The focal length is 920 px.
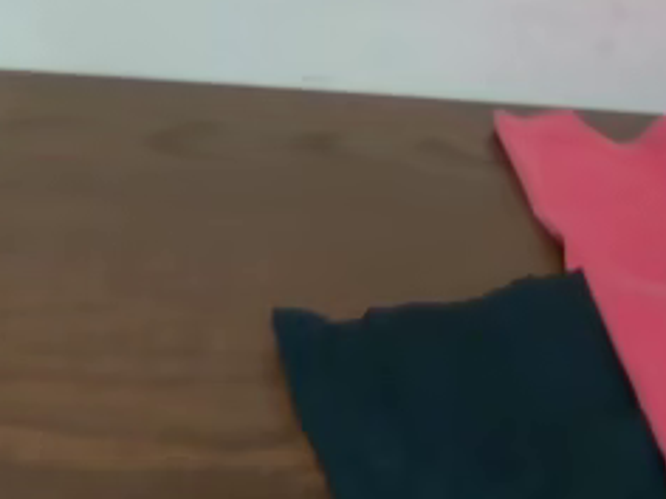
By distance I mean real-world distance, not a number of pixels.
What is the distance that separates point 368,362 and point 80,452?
124 mm

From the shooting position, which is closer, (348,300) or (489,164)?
(348,300)

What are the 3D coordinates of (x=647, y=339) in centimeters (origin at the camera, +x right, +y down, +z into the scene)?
(13.2, 3.8, 41.5)

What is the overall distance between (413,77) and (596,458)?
328mm

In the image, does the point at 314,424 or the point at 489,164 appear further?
the point at 489,164

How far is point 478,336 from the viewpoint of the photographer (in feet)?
1.339

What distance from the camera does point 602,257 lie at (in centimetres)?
47.6

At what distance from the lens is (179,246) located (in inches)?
17.13

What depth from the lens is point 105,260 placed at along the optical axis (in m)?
0.417

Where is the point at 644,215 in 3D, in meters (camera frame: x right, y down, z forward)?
(0.166, -0.019, 0.522)

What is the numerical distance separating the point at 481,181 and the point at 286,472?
0.260m

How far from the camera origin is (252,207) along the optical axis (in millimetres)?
476

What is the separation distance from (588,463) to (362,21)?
335mm

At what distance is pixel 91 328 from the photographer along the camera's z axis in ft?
1.228

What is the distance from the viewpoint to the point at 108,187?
471 millimetres

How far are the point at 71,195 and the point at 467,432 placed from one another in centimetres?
23.2

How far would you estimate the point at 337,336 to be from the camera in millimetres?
393

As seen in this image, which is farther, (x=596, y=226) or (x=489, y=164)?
(x=489, y=164)

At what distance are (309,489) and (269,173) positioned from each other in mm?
227

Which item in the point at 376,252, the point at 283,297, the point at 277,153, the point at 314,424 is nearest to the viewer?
the point at 314,424

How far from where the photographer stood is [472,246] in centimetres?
47.6

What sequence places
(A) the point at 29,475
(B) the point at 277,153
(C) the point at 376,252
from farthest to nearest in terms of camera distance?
(B) the point at 277,153 > (C) the point at 376,252 > (A) the point at 29,475

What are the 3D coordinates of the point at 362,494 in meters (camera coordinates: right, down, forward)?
(0.009, 0.084, 0.321)
